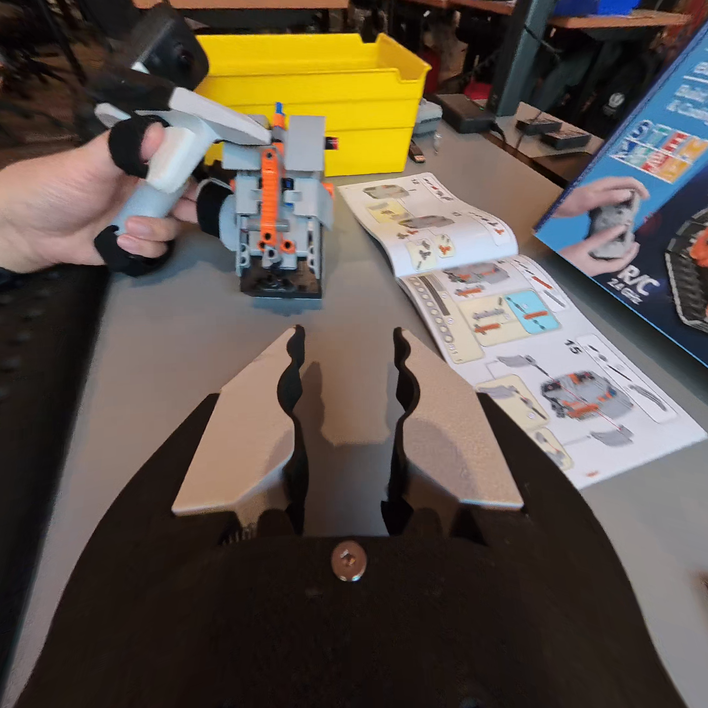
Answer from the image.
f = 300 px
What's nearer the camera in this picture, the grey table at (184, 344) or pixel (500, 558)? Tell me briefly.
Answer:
Pixel (500, 558) is the nearer one.
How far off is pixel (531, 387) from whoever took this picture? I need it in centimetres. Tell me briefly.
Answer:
The depth is 19.4 centimetres.
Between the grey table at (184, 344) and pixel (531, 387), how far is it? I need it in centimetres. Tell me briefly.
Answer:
About 24.1 centimetres.
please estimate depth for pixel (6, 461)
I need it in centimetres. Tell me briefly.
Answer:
Depth: 14.5 centimetres.
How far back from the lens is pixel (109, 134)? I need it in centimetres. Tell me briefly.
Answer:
17.1 centimetres or so.
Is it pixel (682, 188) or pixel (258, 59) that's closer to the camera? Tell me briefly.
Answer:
Pixel (682, 188) is closer.
